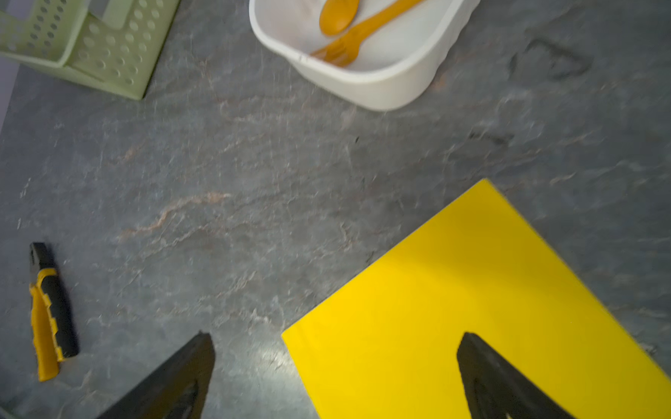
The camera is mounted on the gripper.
Between the orange spoon at x=339, y=14 and the point at x=502, y=291, which is at greater depth?
the orange spoon at x=339, y=14
Say which is nearer to the lens: the point at x=543, y=232 or the orange fork at x=361, y=36.
The nearer one is the point at x=543, y=232.
Depth estimate for the point at x=58, y=270, please.
Maybe 35.8 centimetres.
Give me the range from the camera to the point at x=366, y=289.
I'd say 20.6 centimetres.
